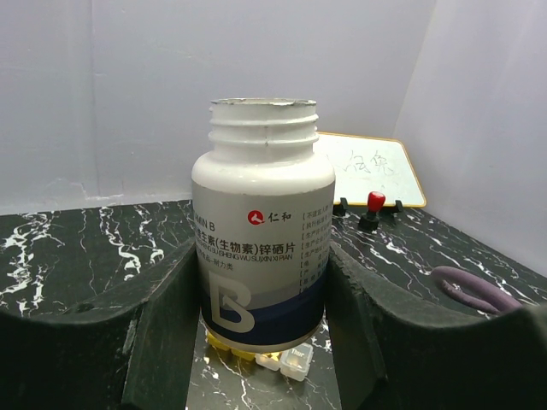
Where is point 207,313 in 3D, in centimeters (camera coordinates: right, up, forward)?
(-2.2, -3.9, 12.3)

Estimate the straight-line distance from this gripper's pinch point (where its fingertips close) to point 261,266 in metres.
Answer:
0.044

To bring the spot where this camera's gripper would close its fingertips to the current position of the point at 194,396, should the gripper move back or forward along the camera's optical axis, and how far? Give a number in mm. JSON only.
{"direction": "forward", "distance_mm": 176}

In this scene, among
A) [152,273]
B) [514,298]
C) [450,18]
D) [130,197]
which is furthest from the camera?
[450,18]

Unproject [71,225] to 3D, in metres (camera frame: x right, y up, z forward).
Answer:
(-0.330, -0.032, 0.560)

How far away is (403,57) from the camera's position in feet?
2.865

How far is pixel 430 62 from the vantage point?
86.1 cm

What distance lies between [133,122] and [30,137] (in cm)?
17.0

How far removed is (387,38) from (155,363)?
0.931 m

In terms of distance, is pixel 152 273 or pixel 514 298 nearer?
pixel 152 273

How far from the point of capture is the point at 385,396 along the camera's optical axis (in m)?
0.072

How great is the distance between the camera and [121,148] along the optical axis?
642 millimetres

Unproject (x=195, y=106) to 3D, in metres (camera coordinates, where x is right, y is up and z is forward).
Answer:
(-0.146, 0.204, 0.677)

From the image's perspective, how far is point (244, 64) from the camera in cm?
69.0

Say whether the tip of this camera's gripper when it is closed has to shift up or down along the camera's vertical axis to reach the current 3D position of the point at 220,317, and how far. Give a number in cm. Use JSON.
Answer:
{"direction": "down", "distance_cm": 2.0}

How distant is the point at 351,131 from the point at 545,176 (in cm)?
43.5

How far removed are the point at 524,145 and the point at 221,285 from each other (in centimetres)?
81.3

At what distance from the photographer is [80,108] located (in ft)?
1.902

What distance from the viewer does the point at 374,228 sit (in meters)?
0.711

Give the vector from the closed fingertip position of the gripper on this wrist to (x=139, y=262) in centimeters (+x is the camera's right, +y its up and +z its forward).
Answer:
(-18.8, -6.4, 34.9)

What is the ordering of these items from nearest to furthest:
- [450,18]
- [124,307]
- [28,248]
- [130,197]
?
[124,307] < [28,248] < [130,197] < [450,18]

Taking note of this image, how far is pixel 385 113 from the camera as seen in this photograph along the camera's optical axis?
0.933 meters

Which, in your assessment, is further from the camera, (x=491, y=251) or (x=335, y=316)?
(x=491, y=251)

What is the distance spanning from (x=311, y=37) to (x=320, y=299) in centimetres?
73.7

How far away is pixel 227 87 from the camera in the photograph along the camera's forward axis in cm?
69.3

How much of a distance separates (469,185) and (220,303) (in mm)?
847

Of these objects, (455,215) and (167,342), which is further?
(455,215)
